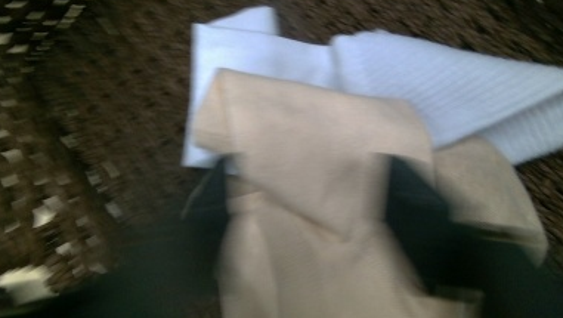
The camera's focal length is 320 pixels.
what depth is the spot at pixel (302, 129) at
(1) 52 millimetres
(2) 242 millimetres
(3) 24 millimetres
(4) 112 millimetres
(4)
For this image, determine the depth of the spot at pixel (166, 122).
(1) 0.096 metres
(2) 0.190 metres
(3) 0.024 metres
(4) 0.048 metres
(2)
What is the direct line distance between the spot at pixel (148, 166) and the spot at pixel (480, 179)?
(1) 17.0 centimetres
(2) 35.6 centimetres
(1)
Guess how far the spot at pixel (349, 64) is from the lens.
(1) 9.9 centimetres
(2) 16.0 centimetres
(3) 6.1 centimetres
(2)
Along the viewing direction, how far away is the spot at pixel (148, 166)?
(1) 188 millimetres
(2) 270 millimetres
(1)
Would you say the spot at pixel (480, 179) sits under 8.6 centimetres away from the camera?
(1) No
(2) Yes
(1)
